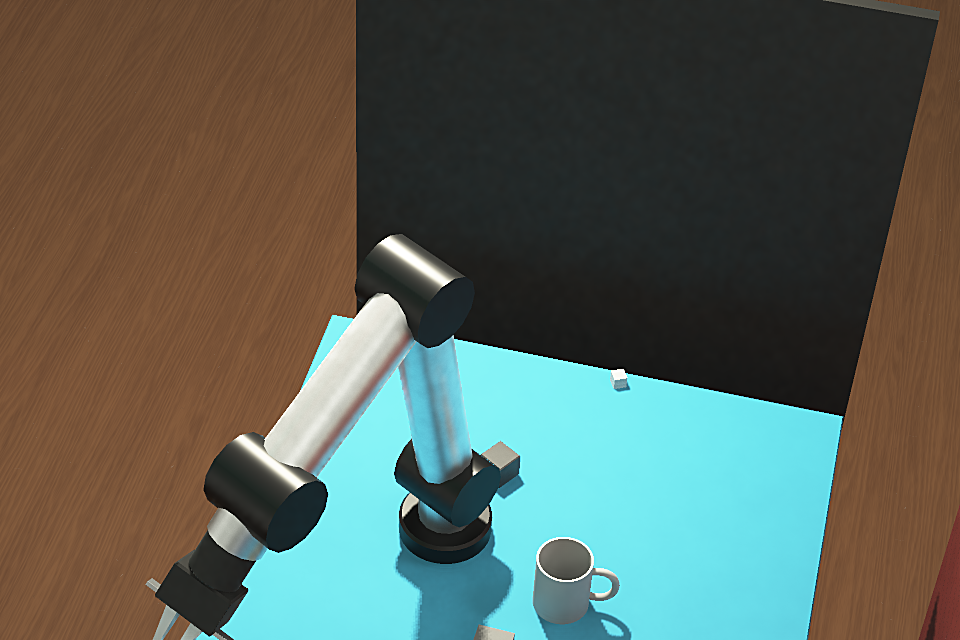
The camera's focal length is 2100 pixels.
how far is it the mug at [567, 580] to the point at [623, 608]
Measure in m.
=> distance from the mug at [567, 580] to the point at [623, 608] is roughly 0.12 metres
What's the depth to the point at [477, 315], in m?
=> The point at [477, 315] sits 3.29 metres from the camera.
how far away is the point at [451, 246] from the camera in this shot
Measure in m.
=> Measured from the camera, the point at [451, 246] is 3.20 metres away.
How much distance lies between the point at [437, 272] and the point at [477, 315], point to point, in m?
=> Measured point to point, the point at [437, 272] and the point at [477, 315] are 0.88 metres apart.
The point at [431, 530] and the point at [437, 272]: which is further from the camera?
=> Ranking the point at [431, 530] and the point at [437, 272] by depth, the farther comes out as the point at [431, 530].
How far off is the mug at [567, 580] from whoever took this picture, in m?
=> The range from the camera to the mug at [567, 580] is 2.67 metres.
